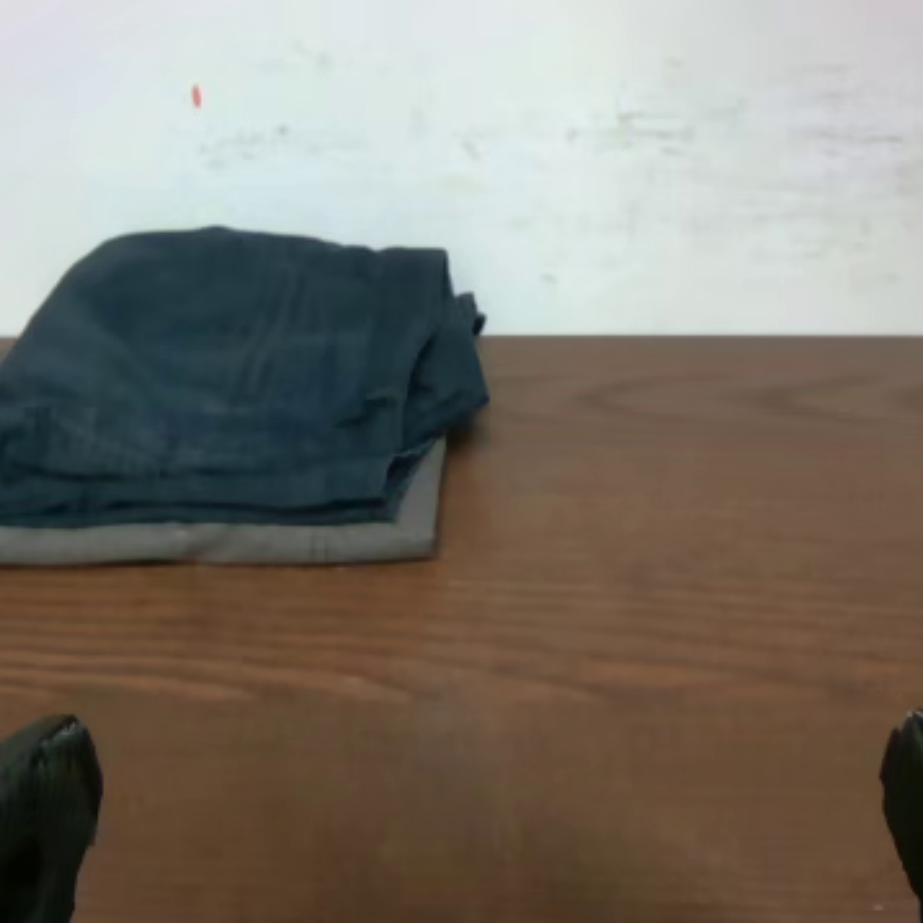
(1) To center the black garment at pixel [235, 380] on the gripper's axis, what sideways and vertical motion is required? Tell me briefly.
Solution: Go 14.0 cm to the left and 8.7 cm down.
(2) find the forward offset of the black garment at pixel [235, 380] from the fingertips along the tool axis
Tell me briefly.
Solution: 35.2 cm from the fingertips.
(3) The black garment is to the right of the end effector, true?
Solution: no
